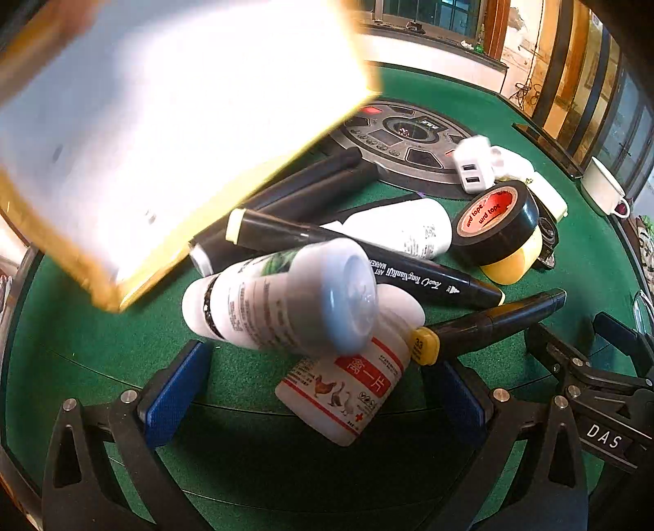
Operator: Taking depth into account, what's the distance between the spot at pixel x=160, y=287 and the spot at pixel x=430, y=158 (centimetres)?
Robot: Straight line: 24.1 cm.
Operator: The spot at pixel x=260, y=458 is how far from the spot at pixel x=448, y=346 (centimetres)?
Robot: The distance is about 9.0 cm.
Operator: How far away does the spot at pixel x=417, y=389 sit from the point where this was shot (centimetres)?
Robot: About 10.1 cm.
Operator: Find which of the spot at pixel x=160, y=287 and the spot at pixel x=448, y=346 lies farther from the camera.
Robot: Looks like the spot at pixel x=160, y=287.
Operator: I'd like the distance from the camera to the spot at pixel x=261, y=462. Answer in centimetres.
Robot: Estimated at 8.3 cm.
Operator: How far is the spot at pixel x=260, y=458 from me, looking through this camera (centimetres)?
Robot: I'd say 8.4 cm.
